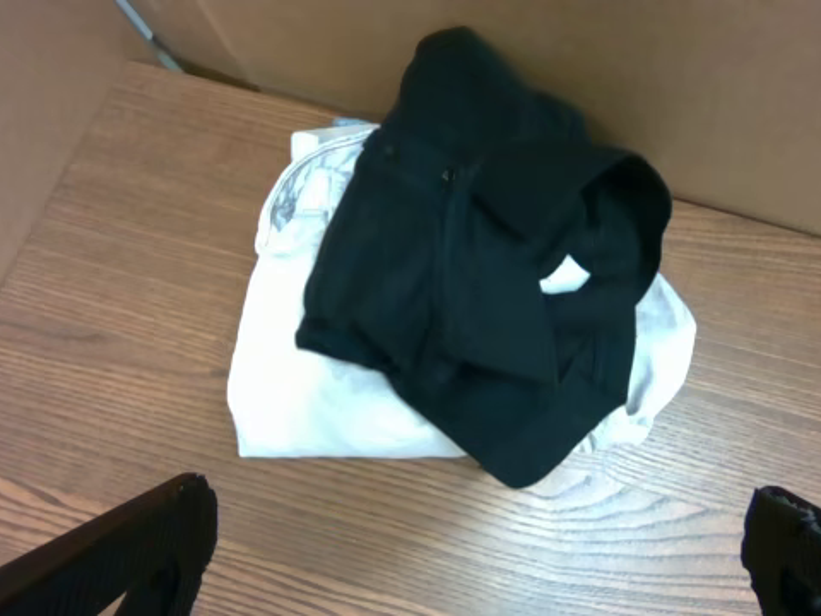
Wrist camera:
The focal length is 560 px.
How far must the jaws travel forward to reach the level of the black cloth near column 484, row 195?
Around 260 millimeters.
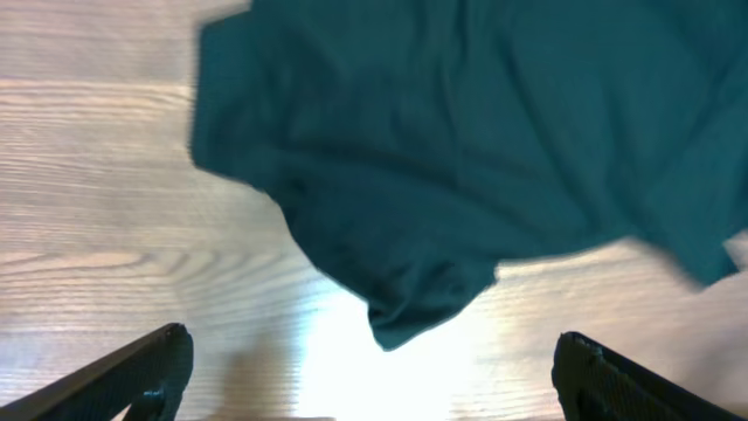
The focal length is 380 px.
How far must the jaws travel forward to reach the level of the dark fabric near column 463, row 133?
Around 296 millimeters.
